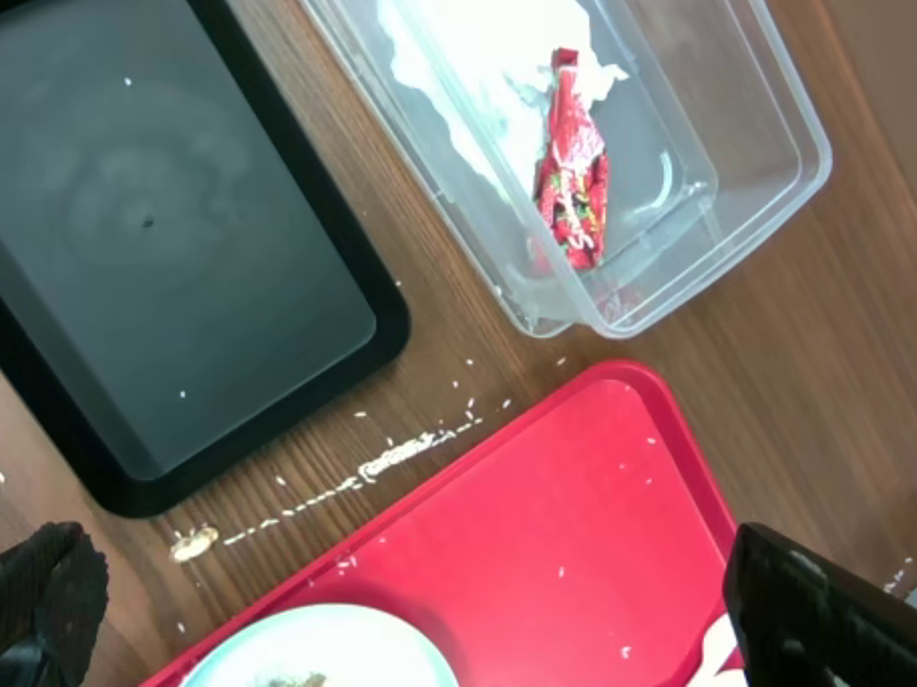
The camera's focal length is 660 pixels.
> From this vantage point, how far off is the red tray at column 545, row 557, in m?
0.43m
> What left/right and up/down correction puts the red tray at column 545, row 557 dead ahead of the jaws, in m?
0.09m right; 0.25m down
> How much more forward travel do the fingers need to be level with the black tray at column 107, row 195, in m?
0.28m
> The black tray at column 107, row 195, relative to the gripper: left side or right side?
left
